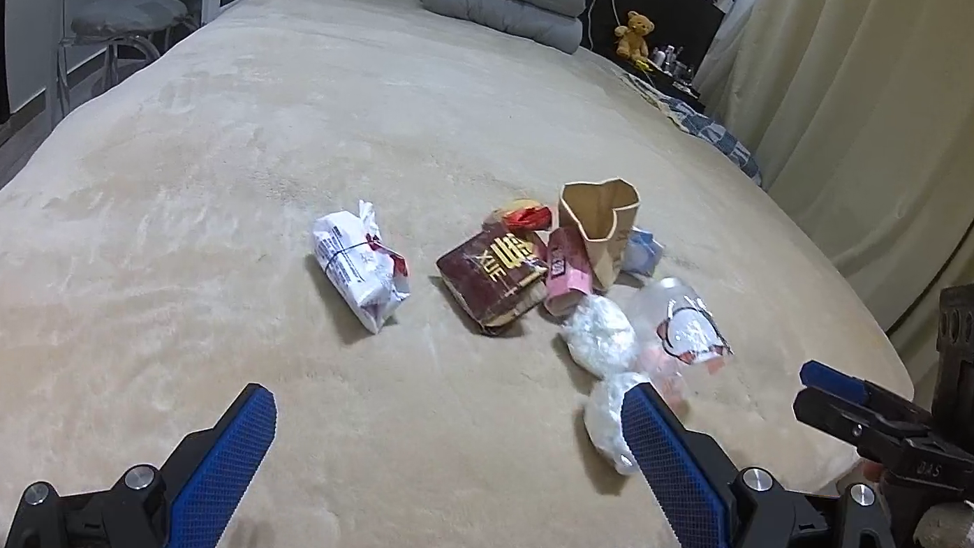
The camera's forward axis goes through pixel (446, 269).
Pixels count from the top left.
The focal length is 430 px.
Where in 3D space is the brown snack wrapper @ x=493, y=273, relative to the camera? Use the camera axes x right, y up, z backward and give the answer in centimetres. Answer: 2.6, -0.2, -27.2
